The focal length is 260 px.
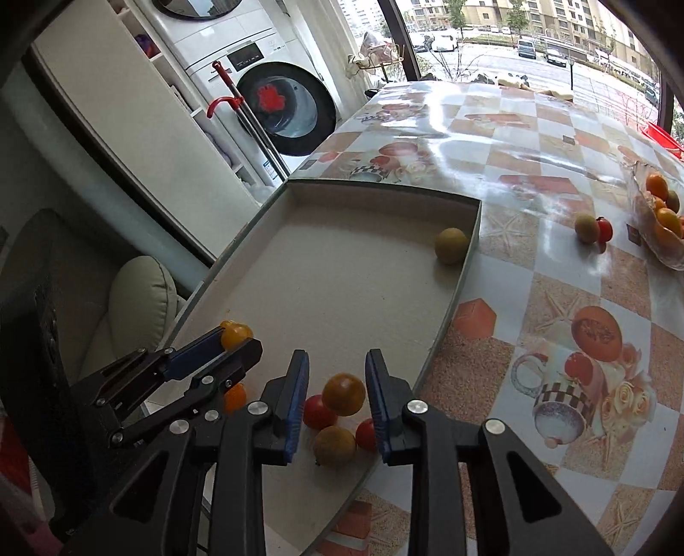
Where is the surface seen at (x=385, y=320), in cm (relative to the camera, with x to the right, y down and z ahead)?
(3.6, 2.0, 18.7)

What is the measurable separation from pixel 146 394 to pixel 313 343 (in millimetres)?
129

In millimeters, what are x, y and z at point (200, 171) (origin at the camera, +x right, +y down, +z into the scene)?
(-434, -389, 700)

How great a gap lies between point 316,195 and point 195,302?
167 mm

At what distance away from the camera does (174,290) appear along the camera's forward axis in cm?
52.9

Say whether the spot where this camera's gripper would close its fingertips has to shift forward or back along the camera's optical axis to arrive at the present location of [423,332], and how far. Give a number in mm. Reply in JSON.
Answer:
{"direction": "forward", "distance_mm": 43}

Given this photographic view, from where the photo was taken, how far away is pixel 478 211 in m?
0.163

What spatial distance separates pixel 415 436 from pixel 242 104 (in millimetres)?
823

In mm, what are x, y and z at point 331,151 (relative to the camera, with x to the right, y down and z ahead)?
(-5, -212, 355)

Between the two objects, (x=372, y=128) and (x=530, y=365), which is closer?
(x=530, y=365)

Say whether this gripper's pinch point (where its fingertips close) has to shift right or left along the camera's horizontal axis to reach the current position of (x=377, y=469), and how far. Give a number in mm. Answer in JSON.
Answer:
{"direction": "right", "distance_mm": 25}

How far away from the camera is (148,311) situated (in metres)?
0.476

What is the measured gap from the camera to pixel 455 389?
0.147 metres

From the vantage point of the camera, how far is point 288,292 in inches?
9.24

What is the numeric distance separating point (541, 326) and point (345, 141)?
0.360m

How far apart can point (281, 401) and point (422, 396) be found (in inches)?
4.13

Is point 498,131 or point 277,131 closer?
point 498,131

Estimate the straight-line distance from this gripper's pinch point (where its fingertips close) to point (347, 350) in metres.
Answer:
0.057

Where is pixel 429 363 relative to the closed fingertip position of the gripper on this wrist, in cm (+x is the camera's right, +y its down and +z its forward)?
(4.9, 0.2, 0.2)

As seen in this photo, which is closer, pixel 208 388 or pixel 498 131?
pixel 208 388

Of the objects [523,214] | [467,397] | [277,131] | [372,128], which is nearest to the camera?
[467,397]

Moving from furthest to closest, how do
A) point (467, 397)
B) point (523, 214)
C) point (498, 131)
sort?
point (498, 131) → point (523, 214) → point (467, 397)

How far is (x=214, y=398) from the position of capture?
0.115 m

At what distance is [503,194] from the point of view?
0.205 meters

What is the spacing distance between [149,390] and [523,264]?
0.936 feet

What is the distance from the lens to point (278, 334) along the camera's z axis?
21.4cm

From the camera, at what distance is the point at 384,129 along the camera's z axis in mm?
341
